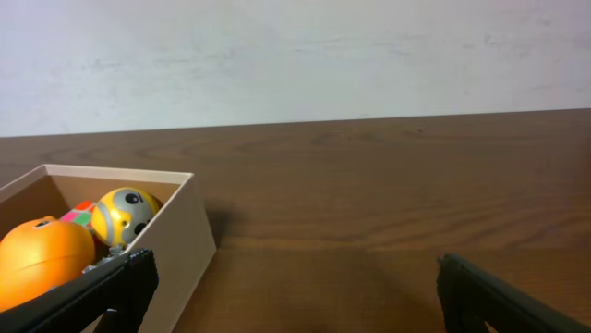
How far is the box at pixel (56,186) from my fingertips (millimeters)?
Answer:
roughly 346 millimeters
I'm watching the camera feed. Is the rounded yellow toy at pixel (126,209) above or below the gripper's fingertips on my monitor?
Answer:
above
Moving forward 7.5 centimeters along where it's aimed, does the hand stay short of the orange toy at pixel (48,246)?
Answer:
yes
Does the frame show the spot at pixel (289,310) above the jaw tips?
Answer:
no
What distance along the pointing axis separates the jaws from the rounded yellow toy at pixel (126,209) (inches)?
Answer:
roughly 6.2 inches
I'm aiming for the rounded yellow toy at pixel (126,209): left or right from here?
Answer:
left
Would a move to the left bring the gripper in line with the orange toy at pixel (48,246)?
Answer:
yes
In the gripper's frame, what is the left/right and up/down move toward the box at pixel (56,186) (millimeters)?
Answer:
left: 260 millimeters, then down: 85 millimeters
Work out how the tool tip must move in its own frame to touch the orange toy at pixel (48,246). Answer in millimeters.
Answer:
left: 191 millimeters, then down: 82 millimeters, then forward: 110 millimeters
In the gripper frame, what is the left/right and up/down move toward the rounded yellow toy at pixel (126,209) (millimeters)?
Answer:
left: 153 millimeters, then down: 78 millimeters
